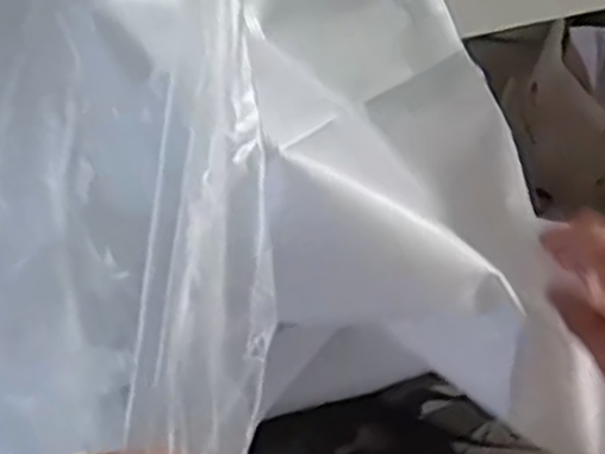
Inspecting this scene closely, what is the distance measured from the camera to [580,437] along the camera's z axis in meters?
0.430

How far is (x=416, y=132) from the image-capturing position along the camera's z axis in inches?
17.61

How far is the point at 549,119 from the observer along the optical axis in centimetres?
95.5

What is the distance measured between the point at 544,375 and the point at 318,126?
168mm

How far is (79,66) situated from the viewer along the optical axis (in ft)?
1.212

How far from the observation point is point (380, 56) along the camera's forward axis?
1.429 feet

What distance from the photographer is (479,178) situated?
1.451ft

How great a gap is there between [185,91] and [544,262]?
216mm

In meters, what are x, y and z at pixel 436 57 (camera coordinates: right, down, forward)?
(0.070, -0.089, 0.433)

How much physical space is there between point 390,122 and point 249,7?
97 millimetres

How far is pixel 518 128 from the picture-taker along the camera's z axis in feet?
3.333

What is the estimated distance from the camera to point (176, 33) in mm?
367

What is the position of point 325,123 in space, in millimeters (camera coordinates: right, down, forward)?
(13, -53, 428)

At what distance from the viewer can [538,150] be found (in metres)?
0.999

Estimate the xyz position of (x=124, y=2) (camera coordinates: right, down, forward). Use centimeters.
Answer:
(-7.5, -9.6, 36.5)
